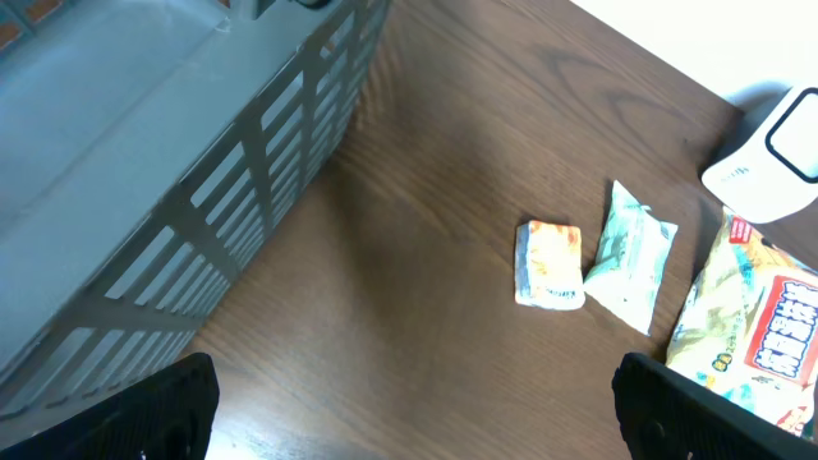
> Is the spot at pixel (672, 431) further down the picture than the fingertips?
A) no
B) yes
B) yes
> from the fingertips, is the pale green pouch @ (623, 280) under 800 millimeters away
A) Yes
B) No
A) Yes
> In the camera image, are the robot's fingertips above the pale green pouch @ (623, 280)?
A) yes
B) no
B) no
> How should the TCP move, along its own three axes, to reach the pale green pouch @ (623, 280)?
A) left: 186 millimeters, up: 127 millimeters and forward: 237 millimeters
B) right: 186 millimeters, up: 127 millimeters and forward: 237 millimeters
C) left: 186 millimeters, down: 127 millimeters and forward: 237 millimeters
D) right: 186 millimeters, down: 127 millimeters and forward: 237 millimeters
D) right: 186 millimeters, down: 127 millimeters and forward: 237 millimeters
